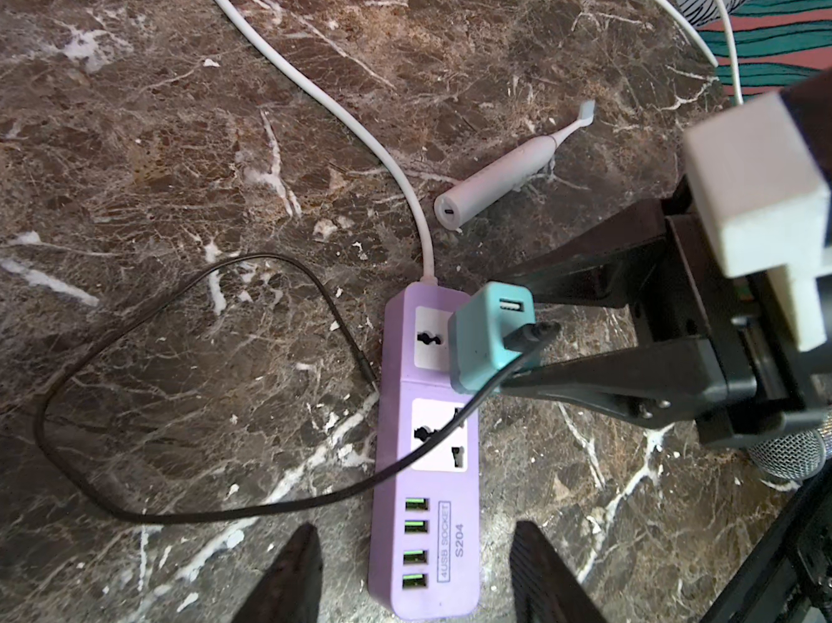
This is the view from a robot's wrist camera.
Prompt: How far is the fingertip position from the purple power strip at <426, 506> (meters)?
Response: 0.124 meters

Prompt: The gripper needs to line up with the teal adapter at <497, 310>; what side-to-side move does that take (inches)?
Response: Right: 1.4 inches

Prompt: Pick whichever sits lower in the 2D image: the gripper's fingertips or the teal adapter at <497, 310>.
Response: The gripper's fingertips

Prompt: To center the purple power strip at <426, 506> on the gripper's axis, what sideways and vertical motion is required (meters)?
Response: Right: 0.006 meters, down: 0.092 meters

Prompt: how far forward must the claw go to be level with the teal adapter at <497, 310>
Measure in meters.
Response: 0.101 meters

